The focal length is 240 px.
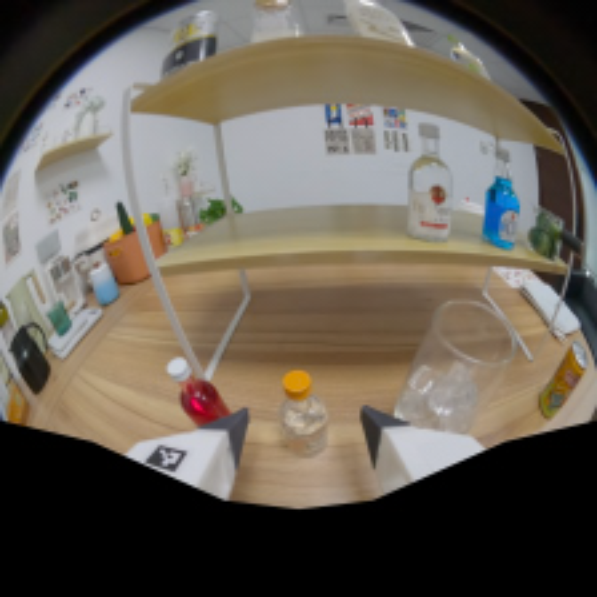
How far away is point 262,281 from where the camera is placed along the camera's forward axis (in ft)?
1.595

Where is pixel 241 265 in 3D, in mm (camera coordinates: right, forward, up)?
(-43, 170, 26)

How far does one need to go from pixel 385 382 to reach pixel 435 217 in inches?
7.13

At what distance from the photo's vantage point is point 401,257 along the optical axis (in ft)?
0.498

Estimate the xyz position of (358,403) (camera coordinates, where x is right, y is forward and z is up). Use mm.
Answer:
(62, 220, -108)

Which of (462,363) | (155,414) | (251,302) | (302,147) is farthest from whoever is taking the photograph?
(302,147)

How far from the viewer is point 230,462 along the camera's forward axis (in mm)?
90

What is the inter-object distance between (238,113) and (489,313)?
35.7cm

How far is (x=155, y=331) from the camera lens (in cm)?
36.1

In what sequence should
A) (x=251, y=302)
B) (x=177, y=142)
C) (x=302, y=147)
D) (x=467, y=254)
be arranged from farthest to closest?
(x=302, y=147) > (x=177, y=142) > (x=251, y=302) > (x=467, y=254)

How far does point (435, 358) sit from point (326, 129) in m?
1.960

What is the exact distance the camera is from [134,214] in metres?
0.149

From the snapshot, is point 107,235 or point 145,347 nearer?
point 145,347

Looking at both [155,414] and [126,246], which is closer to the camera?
[155,414]

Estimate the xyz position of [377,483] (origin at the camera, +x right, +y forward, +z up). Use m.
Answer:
(0.066, 0.142, -0.156)

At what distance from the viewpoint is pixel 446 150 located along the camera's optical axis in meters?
1.375

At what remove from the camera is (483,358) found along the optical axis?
4.93 inches

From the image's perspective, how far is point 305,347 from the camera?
0.997 feet

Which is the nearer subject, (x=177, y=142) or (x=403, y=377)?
(x=403, y=377)

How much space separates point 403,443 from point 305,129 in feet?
6.614

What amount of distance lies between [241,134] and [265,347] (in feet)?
6.448

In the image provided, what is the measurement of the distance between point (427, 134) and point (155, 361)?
1.384 ft

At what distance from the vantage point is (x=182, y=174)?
1093 millimetres
